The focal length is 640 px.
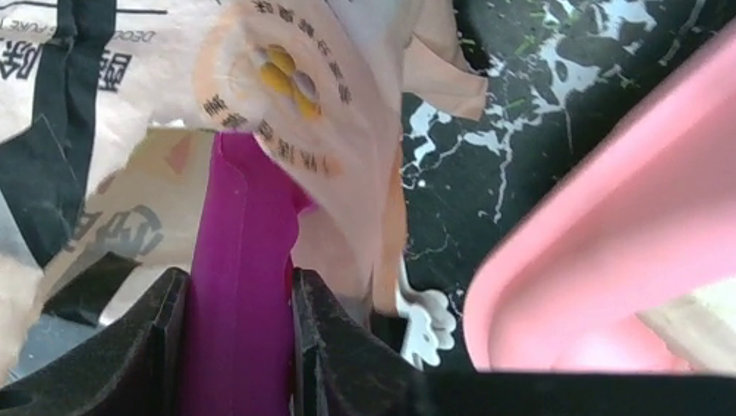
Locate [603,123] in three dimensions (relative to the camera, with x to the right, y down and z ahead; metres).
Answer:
(0.103, -0.038, 0.301)

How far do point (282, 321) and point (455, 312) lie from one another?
28.4 centimetres

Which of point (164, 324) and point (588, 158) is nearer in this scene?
point (164, 324)

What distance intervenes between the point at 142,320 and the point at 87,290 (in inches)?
3.67

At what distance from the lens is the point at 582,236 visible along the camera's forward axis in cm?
22.6

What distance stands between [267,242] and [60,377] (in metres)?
0.06

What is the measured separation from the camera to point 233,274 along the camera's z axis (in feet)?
0.40

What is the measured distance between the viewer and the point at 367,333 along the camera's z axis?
0.10 meters

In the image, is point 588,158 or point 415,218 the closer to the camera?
point 588,158

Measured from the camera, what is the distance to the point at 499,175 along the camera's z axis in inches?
13.18

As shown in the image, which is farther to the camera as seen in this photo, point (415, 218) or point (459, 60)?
point (415, 218)

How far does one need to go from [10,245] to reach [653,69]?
0.26 metres

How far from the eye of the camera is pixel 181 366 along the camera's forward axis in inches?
4.36

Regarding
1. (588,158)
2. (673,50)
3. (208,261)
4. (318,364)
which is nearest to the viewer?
(318,364)

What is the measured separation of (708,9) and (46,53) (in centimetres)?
24.1

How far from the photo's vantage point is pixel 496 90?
0.31 meters

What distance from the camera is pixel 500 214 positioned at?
0.35 m

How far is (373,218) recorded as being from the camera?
0.16m

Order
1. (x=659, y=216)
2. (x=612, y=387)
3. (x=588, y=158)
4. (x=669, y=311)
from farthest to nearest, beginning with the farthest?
(x=669, y=311), (x=588, y=158), (x=659, y=216), (x=612, y=387)

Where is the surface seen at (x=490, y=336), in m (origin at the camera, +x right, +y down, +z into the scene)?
(0.049, 0.053, 0.270)

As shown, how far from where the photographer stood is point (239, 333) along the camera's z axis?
0.11 m

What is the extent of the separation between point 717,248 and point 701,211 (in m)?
0.01

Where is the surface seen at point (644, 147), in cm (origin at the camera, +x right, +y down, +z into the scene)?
(8.5, -1.9, 21.2)
